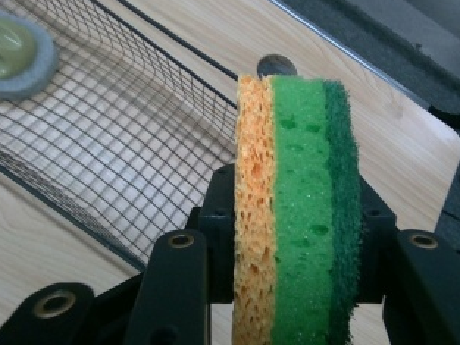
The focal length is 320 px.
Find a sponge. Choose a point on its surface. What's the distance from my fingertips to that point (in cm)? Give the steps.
Where the fingertips would meet: pixel (281, 187), depth ≈ 11.2 cm
Sponge: pixel (297, 172), depth ≈ 6.9 cm
Forward = object depth - fingertip depth = 6.9 - 11.2 = -4.3 cm
Right of the fingertips ≈ 0.0 cm
Down from the fingertips ≈ -0.6 cm
Distance = √(forward² + right² + down²) = √((-4.3)² + 0.0² + (-0.6)²) = 4.3 cm
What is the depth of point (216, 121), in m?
0.337
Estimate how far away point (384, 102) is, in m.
0.397
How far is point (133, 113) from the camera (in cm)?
31.9
